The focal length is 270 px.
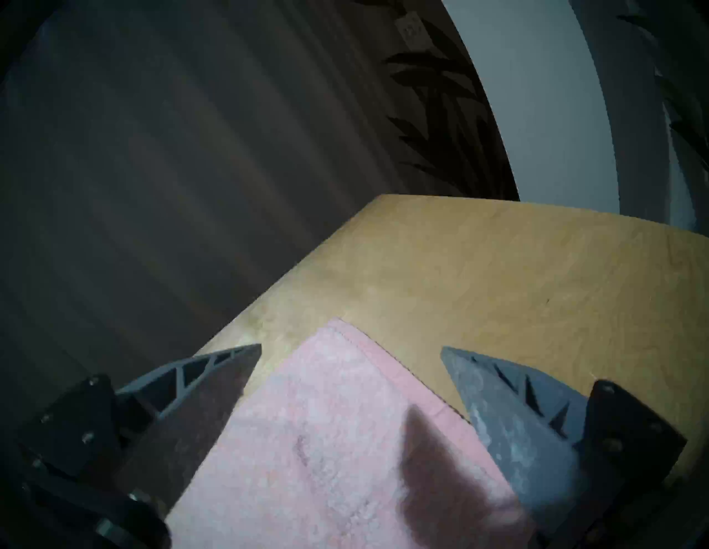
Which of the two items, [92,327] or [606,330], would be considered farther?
[92,327]

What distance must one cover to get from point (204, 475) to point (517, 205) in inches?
17.37

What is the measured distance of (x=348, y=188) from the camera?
1059 millimetres

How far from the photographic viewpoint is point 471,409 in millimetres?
86

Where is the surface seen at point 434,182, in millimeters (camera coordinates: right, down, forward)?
(384, -411, 1206)

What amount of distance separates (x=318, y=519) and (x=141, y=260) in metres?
0.987

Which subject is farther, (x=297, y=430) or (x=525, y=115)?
(x=525, y=115)

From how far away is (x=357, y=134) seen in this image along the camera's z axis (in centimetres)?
101.1

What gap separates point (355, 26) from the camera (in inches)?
34.76

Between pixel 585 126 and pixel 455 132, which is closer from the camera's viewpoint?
pixel 585 126

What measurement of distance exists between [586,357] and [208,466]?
0.338 m

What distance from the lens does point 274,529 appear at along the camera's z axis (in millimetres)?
160

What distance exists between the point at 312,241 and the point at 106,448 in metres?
1.037

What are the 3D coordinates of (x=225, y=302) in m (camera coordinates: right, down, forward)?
(-0.473, 0.115, 0.996)

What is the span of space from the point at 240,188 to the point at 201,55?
455 mm

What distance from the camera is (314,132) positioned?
37.23 inches

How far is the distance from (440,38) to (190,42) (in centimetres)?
78.9

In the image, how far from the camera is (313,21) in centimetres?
82.3

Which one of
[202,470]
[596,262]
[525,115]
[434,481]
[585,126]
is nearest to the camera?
[434,481]

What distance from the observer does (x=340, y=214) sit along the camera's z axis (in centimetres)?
107.5

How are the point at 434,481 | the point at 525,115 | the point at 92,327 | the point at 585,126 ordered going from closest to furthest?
the point at 434,481 < the point at 585,126 < the point at 525,115 < the point at 92,327

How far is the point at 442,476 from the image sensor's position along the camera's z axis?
0.141 m

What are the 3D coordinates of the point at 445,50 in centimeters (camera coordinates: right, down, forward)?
(29.2, -68.1, 72.5)
